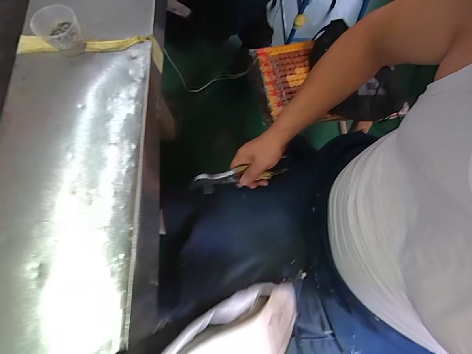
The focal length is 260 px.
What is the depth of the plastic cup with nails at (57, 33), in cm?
41.5
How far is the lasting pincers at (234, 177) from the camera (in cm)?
50.5
